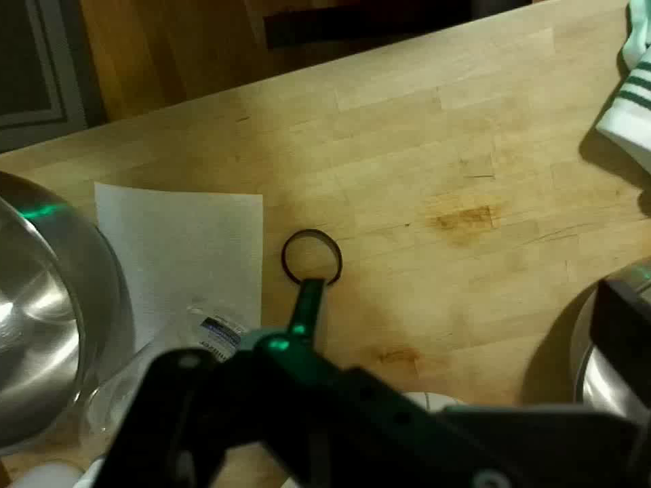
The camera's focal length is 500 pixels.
Of the two, the surface at (159, 186) and the surface at (31, 68), the one nearest the camera is the surface at (159, 186).
The depth of the surface at (464, 398) is 20.2 inches.
The straight-line distance between the surface at (464, 398) and the surface at (359, 63) is 13.8 inches.
The surface at (531, 364) lies at roughly 19.4 inches from the camera.
